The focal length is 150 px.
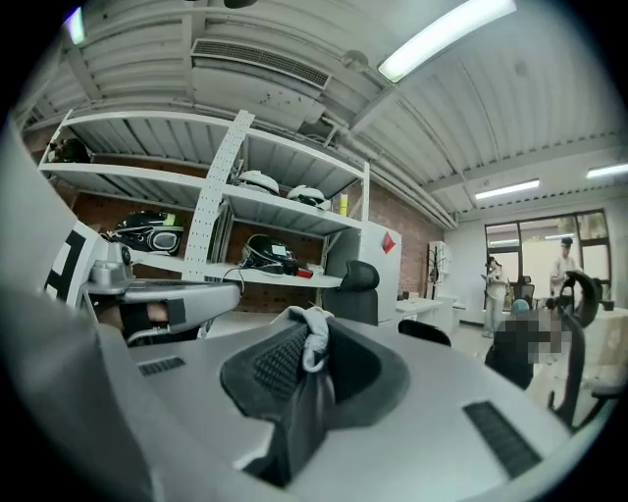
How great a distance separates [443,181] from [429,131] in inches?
44.59

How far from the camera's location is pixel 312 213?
85.6 cm

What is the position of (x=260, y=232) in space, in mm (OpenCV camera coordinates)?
(-548, -136, 1311)

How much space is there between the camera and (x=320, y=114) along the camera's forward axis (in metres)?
1.15

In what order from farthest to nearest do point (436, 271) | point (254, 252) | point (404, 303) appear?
point (436, 271) → point (404, 303) → point (254, 252)

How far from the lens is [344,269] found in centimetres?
125.0

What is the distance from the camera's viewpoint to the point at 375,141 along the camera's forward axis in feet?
5.68

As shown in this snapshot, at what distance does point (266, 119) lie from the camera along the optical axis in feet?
4.00

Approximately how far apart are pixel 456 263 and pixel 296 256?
13.246 feet

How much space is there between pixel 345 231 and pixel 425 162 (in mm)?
1957

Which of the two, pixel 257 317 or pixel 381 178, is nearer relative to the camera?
pixel 257 317

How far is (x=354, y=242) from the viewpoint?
3.890 feet

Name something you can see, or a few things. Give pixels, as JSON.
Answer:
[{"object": "cloth", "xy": [316, 346]}]

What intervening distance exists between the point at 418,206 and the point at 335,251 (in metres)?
2.33

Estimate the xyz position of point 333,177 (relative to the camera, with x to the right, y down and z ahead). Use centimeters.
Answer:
(11.3, -58.6, 117.3)

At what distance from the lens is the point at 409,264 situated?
8.029 ft

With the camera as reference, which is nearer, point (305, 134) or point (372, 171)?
point (305, 134)

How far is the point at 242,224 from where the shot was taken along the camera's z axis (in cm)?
123.8
